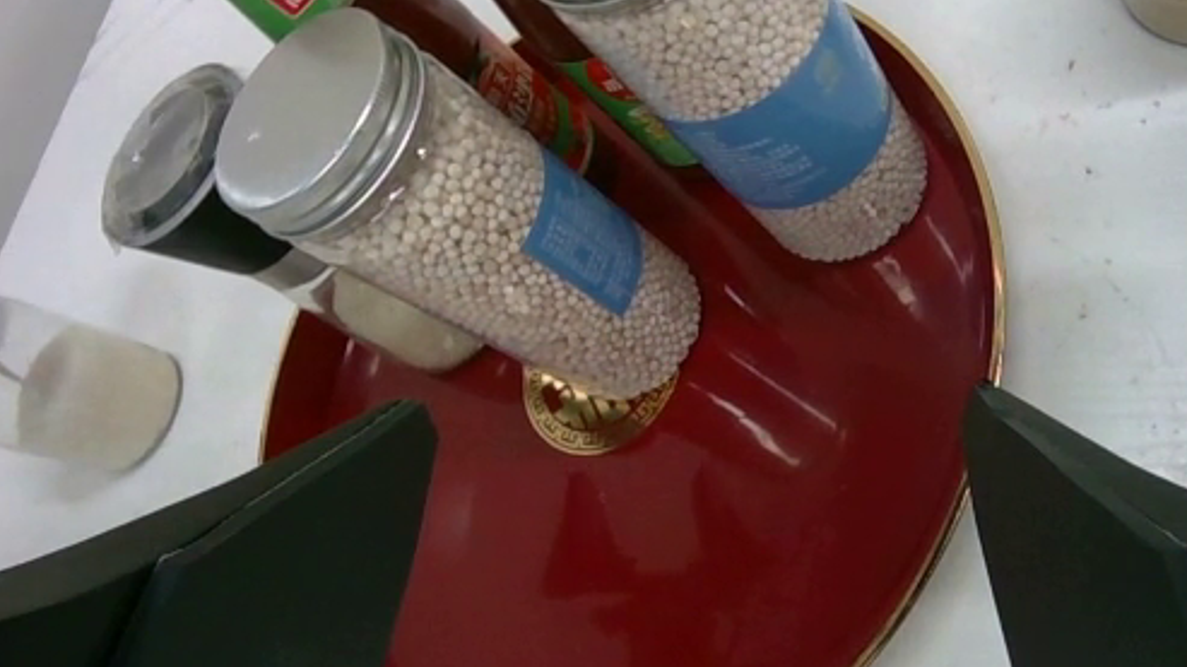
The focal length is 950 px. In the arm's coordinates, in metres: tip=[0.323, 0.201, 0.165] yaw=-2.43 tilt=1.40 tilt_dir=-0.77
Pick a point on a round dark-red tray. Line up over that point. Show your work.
Round dark-red tray: at (656, 579)
Going straight down, the gripper lands at: (936, 565)
Error right in the image ≈ -0.097 m
Error up in the image ≈ 0.011 m
Image right, in the arm's axes = (cos(yaw), sin(yaw)) = (cos(-2.43), sin(-2.43)) = (-0.757, -0.653)
Image up, in the arm's axes = (-sin(yaw), cos(yaw)) = (0.653, -0.757)
Move = error right × image right + error up × image up = -0.097 × (-0.757, -0.653) + 0.011 × (0.653, -0.757) = (0.081, 0.055) m
New position = tip + move = (0.323, 0.201) + (0.081, 0.055) = (0.404, 0.256) m
Length of the move = √(0.081² + 0.055²) = 0.098 m
Lined up before the move (within 0.02 m)? 0.098 ≥ 0.02, so no
